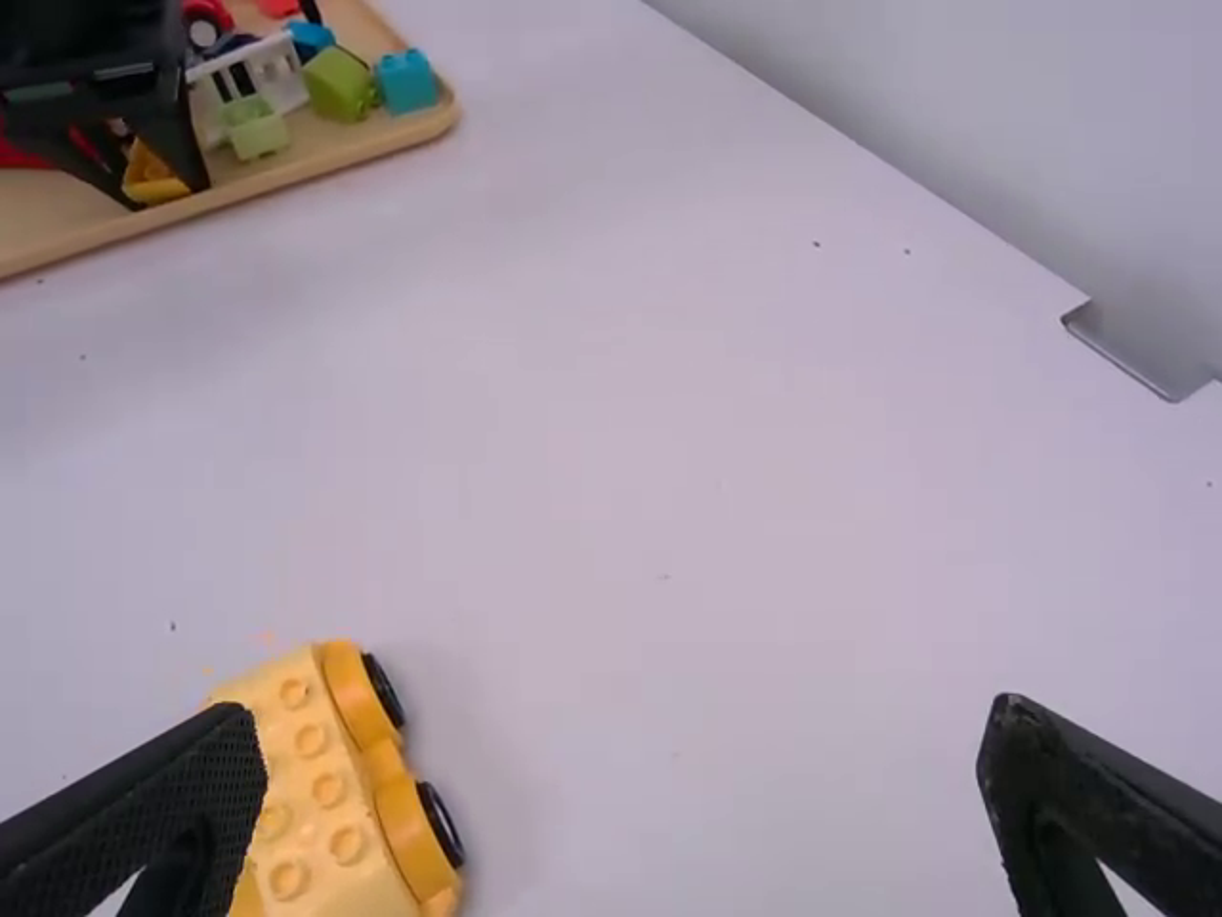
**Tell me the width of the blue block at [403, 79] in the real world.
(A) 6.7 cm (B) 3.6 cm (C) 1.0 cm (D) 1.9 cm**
B

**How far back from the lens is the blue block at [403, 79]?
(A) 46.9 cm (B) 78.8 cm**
A

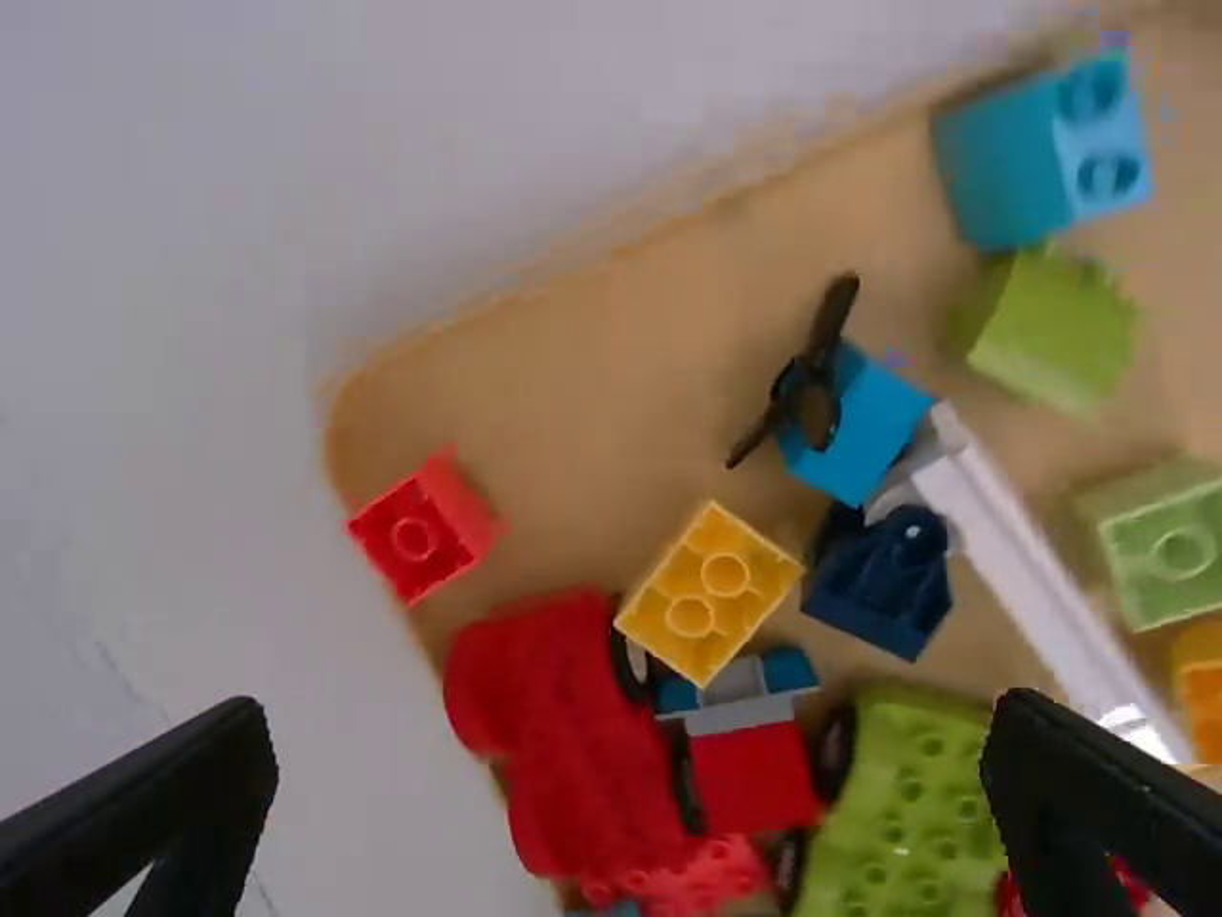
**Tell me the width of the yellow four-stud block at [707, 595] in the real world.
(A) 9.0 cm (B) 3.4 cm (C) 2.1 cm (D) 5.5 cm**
B

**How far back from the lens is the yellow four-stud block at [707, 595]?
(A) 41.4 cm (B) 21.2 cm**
B

